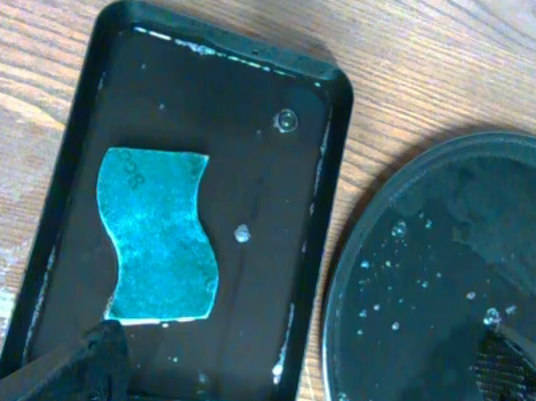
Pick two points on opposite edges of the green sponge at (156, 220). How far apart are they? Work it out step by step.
Actual span ≈ 11.5 cm
Opposite edges: (152, 149), (163, 320)
Span in the image = sqrt((163 - 152)^2 + (320 - 149)^2) = 171 px
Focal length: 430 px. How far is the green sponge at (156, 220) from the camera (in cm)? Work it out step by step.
Depth = focal length * actual span / span in the image = 430 * 11.5 / 171 = 28.9 cm
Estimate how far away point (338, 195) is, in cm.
36.6
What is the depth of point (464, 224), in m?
0.40
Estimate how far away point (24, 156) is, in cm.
29.8
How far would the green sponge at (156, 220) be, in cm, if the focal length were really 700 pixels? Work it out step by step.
Depth = focal length * actual span / span in the image = 700 * 11.5 / 171 = 47.1 cm
